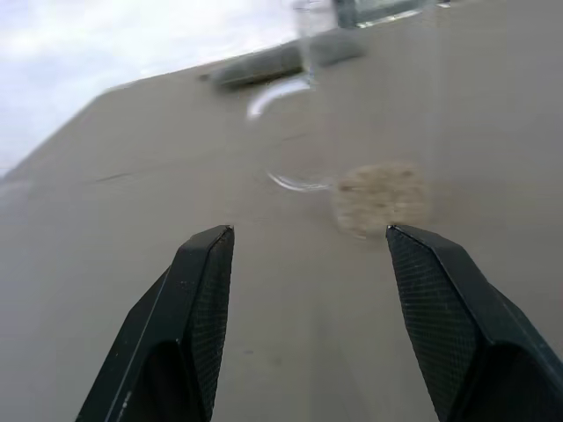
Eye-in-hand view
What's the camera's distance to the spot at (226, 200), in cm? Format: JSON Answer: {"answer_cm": 27.5}
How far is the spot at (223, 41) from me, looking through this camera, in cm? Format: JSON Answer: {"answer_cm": 79.5}
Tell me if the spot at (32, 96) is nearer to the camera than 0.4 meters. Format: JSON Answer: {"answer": false}
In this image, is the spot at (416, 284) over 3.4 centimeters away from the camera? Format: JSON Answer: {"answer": true}
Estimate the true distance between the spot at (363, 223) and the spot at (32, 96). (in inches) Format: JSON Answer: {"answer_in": 37.8}
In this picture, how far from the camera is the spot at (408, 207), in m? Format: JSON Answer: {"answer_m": 0.204}
